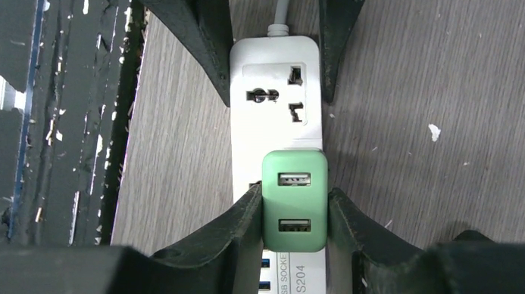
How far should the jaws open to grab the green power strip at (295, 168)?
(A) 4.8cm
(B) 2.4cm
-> B
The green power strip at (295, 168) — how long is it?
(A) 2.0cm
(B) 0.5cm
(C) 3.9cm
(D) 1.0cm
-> C
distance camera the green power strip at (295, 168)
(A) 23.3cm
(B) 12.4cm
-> B
